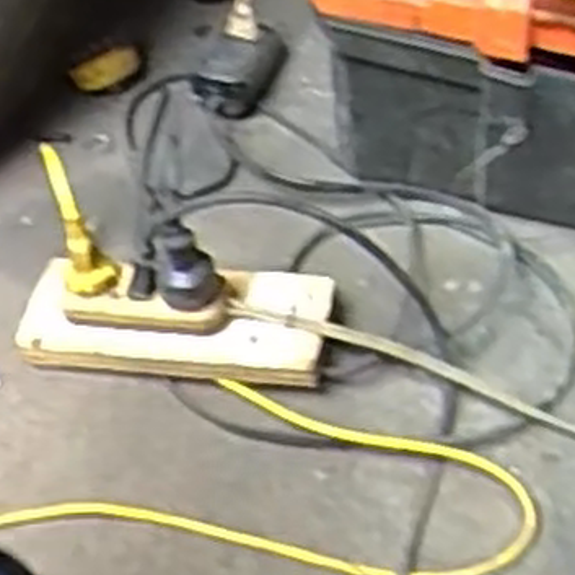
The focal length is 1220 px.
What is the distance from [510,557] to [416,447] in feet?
0.308

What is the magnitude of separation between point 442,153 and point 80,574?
0.377 meters

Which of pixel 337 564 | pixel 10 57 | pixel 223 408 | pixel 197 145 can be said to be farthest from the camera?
pixel 197 145

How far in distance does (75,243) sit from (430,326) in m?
0.239

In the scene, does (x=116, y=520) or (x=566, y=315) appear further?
(x=566, y=315)

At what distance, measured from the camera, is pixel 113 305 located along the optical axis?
811 mm

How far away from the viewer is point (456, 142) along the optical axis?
850 mm

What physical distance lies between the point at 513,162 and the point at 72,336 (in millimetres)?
322

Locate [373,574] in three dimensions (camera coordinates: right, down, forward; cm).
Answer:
(5.1, 16.9, 71.3)

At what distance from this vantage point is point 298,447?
30.59 inches

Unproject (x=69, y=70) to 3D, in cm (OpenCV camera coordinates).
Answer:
(-17.1, -17.0, 98.5)

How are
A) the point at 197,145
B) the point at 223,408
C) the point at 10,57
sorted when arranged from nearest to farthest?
the point at 223,408 < the point at 10,57 < the point at 197,145

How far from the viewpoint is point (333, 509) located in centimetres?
74.6

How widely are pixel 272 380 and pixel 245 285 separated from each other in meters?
0.078

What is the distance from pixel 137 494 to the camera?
2.514ft

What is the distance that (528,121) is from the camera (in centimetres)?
80.1

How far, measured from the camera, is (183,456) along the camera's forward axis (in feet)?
2.564

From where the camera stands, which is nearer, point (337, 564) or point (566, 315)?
point (337, 564)

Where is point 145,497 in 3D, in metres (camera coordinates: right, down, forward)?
(-0.088, 0.131, 0.764)

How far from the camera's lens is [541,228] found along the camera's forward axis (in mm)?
876

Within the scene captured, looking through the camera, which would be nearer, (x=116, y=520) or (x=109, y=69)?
(x=116, y=520)

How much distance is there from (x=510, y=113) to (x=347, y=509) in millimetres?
278

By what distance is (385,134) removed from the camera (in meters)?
0.878
